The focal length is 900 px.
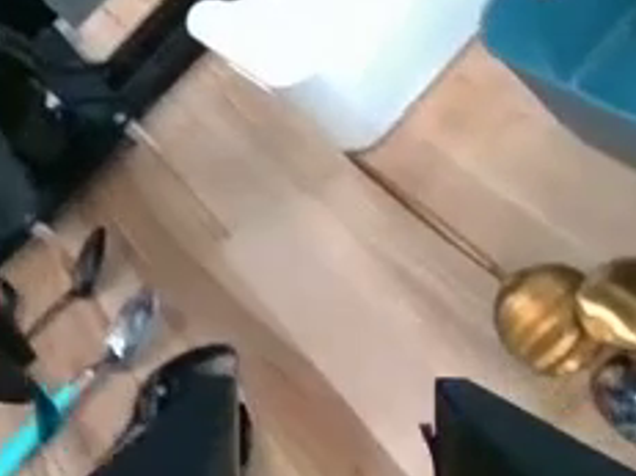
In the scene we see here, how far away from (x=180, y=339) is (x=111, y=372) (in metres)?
0.06

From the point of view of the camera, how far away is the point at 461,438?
0.305ft

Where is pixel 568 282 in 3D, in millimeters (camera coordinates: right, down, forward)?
(116, 21, 424)

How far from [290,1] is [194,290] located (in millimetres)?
205

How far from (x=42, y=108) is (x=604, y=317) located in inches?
17.96

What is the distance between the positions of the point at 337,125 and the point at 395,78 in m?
0.04

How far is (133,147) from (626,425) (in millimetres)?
435

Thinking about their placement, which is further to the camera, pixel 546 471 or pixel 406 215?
pixel 406 215

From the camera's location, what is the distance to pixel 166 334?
564 mm

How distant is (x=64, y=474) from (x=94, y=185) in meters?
0.24

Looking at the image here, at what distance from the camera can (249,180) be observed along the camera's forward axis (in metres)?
0.60

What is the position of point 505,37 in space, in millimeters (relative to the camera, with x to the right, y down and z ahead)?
(91, -98, 446)

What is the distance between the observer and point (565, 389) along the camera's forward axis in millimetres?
411

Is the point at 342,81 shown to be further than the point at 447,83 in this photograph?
No

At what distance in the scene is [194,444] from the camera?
0.274 feet

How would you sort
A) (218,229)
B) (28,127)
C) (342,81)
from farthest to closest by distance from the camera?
(28,127), (218,229), (342,81)

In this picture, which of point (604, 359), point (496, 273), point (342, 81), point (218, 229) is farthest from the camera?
point (218, 229)

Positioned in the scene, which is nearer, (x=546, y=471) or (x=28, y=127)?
(x=546, y=471)

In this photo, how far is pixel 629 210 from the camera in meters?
0.44

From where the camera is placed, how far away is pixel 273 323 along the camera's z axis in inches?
20.56

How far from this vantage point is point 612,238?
1.436 feet

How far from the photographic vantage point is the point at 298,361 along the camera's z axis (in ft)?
1.63

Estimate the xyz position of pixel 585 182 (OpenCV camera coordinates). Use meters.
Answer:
(0.134, -0.028, 0.461)
